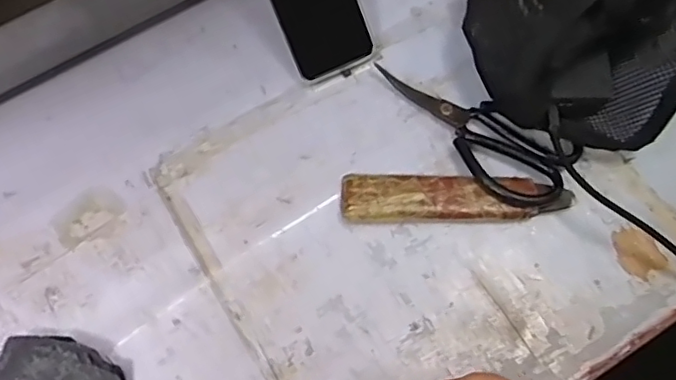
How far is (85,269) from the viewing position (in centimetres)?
47.6

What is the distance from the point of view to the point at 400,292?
18.27 inches

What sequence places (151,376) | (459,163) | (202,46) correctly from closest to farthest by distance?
(151,376) < (459,163) < (202,46)

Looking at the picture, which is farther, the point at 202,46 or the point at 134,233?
the point at 202,46

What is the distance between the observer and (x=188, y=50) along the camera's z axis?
548 mm

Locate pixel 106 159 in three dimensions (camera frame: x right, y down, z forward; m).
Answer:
(-0.206, -0.027, 0.511)

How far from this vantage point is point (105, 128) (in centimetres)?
52.3

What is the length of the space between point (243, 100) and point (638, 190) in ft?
1.156

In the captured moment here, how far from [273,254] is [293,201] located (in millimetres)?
49

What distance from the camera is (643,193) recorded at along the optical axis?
1.583 feet

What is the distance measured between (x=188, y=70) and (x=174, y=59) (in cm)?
1.8

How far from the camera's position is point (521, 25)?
0.468 metres

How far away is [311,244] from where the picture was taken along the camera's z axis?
0.481 metres

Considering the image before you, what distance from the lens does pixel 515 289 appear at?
0.462 metres

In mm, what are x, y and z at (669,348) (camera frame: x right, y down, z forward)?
(706, 337, 1225)

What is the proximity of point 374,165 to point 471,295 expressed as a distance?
0.137m

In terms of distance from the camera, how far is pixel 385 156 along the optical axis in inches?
19.99

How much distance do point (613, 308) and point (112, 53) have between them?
49.8cm

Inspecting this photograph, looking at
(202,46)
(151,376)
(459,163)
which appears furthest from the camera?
(202,46)

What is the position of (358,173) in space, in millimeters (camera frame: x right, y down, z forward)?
(18, -14, 492)

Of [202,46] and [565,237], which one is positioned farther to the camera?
[202,46]

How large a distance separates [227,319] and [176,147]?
0.160 metres

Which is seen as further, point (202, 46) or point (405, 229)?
point (202, 46)
